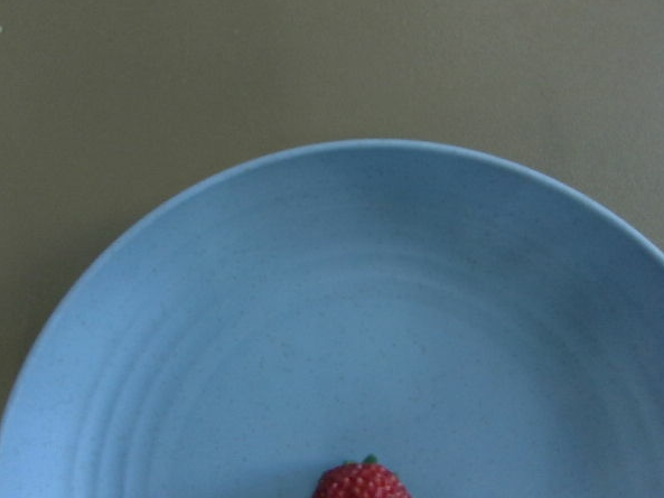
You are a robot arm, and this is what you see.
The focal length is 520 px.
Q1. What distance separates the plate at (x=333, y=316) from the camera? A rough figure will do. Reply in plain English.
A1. I'd estimate 7 inches.

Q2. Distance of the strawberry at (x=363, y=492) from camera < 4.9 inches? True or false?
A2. false

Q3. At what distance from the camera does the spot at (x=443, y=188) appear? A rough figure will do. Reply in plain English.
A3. 6 inches or so.

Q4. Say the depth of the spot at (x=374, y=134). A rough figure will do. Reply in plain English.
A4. It's roughly 7 inches from the lens.

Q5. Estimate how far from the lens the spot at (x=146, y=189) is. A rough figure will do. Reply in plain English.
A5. 7 inches from the camera.

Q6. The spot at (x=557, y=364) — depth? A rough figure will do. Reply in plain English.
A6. I'd estimate 7 inches.

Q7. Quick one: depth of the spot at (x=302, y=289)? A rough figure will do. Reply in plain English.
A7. Somewhere near 7 inches.

